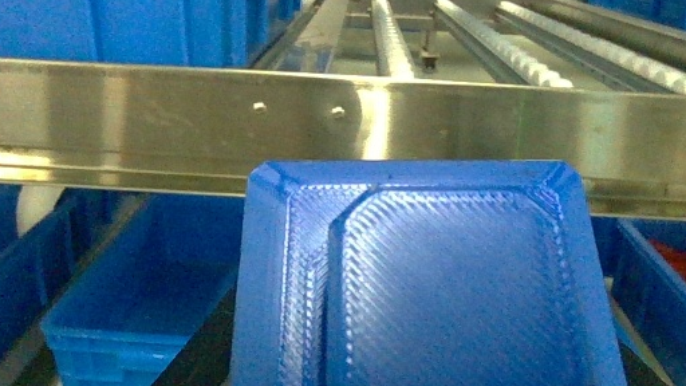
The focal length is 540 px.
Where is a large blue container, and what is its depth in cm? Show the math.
Location: (422, 320)
Endpoints: (236, 315), (610, 315)
Span in the image = 610 − 236 = 374 px
Physical span ≈ 4.4 cm
Depth = focal length × physical span / span in the image = 540 × 4.4 / 374 = 6.4 cm
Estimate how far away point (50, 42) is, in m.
0.38
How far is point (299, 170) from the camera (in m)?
0.07
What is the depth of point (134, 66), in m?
0.37
